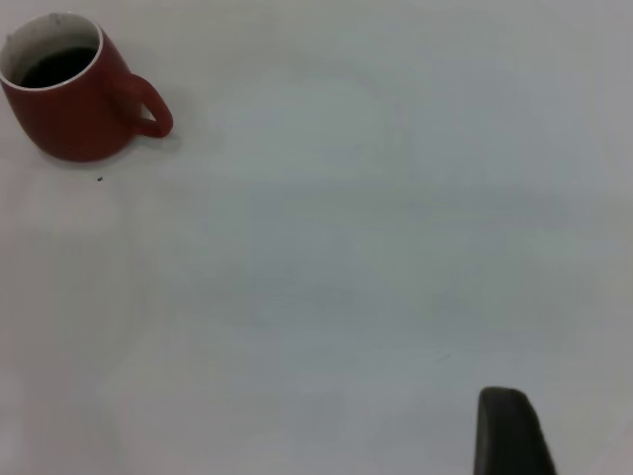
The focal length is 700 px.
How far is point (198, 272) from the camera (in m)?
0.53
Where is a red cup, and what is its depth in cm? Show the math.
Location: (85, 117)
Opposite edges: (24, 127), (123, 60)
Size in the image = sqrt((123 - 24)^2 + (127 - 60)^2) = 120 px
Physical size ≈ 9.4 cm
Distance from the camera = focal length * physical size / size in the image = 700 * 9.4 / 120 = 54.8 cm
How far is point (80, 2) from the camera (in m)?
0.67
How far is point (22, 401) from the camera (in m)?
0.48
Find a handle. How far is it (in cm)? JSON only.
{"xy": [131, 85], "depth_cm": 53.5}
